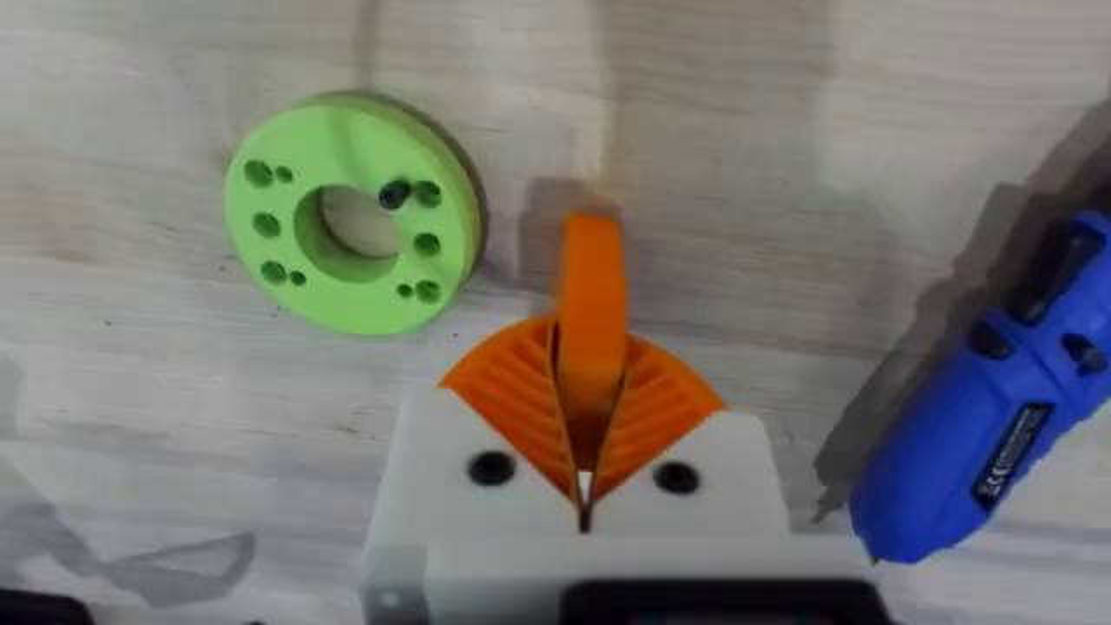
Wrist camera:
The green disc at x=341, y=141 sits 20.5 centimeters from the camera.
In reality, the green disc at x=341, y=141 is 8.6 centimeters wide.
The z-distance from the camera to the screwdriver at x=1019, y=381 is 21.2 centimeters.
